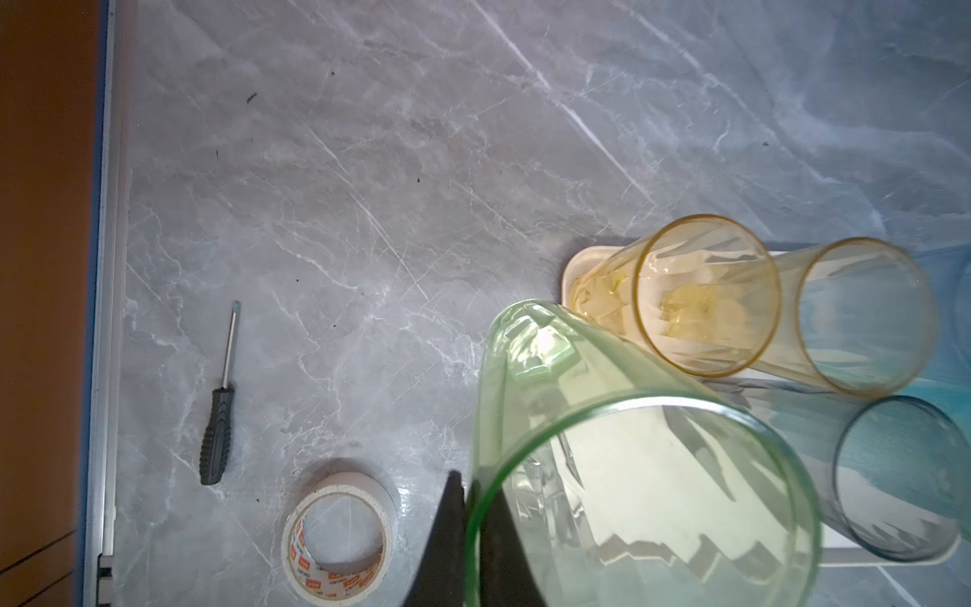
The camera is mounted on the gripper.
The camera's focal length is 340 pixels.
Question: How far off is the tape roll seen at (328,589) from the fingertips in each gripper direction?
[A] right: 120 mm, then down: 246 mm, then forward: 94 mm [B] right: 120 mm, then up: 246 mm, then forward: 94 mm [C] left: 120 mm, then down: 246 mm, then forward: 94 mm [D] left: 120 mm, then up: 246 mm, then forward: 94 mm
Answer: [C]

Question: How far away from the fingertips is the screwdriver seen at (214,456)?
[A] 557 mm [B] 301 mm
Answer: [B]

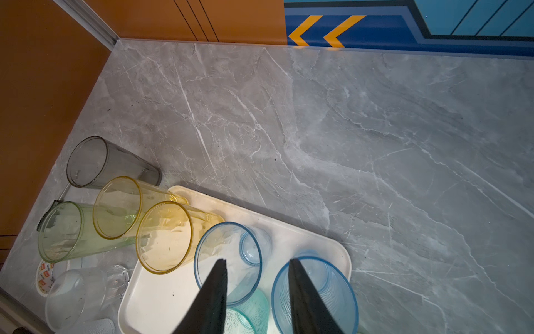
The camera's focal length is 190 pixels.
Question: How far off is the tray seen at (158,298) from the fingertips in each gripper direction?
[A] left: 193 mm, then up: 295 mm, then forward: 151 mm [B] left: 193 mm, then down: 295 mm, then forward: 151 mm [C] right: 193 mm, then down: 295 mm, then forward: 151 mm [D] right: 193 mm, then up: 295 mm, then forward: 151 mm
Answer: [B]

